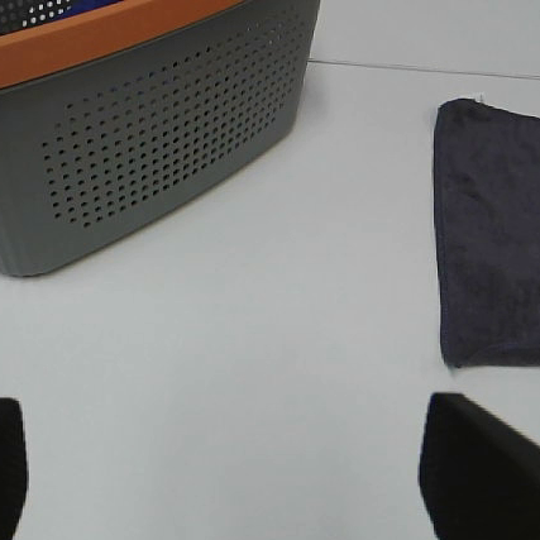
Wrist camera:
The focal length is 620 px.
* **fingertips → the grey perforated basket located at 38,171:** 31.9cm.
